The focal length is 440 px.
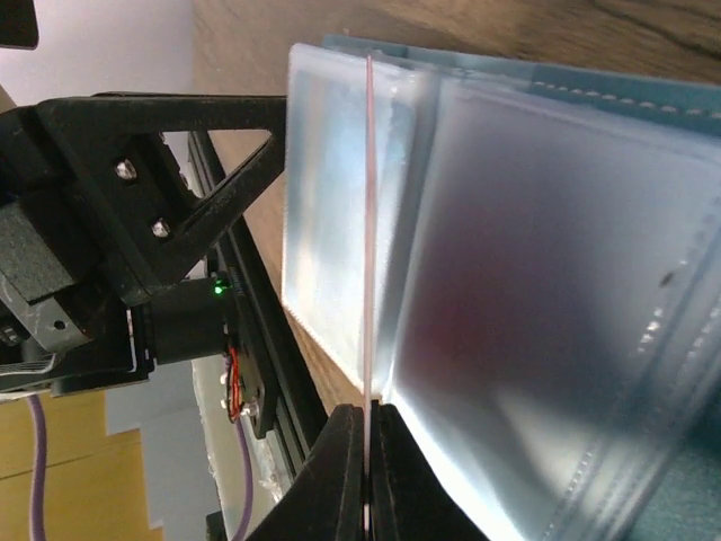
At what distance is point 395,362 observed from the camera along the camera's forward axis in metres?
0.121

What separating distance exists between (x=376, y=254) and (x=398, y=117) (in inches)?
1.30

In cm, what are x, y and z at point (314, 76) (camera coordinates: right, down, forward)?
(-1.2, -5.3, 12.0)

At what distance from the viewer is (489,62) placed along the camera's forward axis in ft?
0.302

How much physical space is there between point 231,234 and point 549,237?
12.37 inches

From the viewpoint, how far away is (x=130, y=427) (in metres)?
3.292

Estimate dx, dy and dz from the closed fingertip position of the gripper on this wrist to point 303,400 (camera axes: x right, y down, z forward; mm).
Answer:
(-33, 41, 160)

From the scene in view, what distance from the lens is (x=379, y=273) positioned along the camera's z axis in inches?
4.38

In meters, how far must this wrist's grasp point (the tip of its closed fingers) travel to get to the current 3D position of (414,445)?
0.025

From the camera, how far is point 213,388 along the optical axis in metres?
0.584

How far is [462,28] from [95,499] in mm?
3712

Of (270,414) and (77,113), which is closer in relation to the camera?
(77,113)

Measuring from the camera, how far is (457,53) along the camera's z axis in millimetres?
100

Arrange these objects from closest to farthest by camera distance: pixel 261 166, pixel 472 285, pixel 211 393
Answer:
pixel 472 285, pixel 261 166, pixel 211 393

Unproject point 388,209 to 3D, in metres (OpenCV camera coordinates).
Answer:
(0.007, -0.014, 0.103)

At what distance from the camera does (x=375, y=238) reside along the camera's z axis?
0.360 feet

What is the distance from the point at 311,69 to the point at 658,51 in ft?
0.274

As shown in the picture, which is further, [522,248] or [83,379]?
[83,379]

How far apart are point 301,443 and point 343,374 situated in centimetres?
8.6

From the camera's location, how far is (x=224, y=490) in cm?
59.7

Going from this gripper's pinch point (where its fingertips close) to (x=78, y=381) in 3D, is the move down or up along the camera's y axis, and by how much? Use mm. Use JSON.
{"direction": "down", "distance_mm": 37}

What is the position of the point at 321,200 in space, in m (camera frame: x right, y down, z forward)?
(-0.011, -0.021, 0.128)

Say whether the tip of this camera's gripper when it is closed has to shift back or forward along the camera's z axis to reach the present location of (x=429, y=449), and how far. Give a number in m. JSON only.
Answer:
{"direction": "forward", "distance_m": 0.018}

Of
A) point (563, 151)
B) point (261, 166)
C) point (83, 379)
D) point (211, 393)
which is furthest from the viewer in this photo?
point (211, 393)

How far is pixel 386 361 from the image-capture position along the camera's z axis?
4.80 inches

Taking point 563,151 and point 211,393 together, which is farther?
point 211,393

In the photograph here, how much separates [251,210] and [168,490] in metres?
3.404
